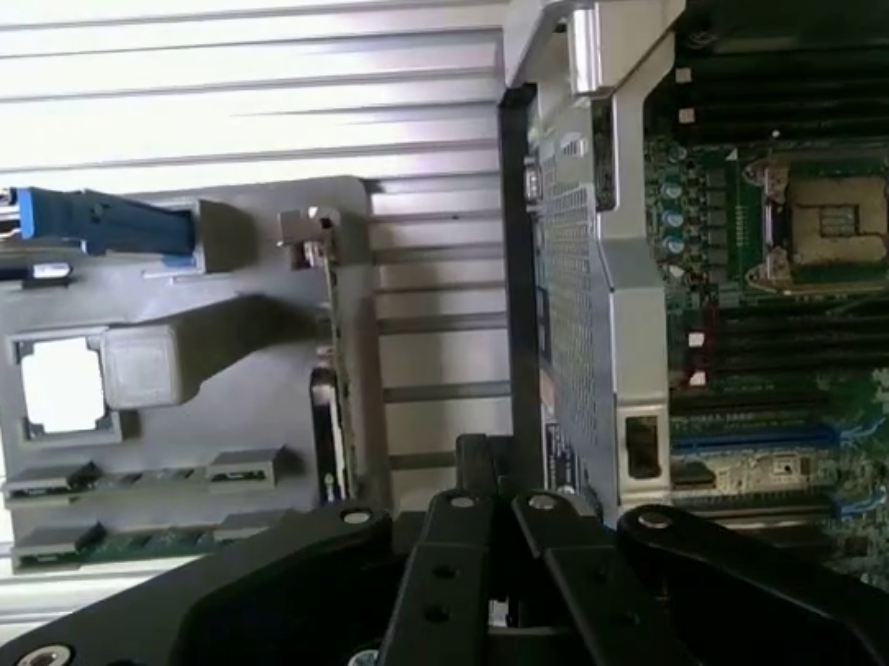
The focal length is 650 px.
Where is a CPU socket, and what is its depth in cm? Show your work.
Position in the image: (838, 223)
Edges: (832, 153), (837, 292)
Size in the image = sqrt((837 - 832)^2 + (292 - 153)^2) = 139 px
Real size: about 7.6 cm
Depth = focal length * real size / size in the image = 650 * 7.6 / 139 = 35.5 cm
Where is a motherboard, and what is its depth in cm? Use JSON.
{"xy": [806, 169], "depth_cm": 34.6}
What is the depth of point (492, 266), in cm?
37.0
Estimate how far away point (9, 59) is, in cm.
36.5
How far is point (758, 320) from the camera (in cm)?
35.0
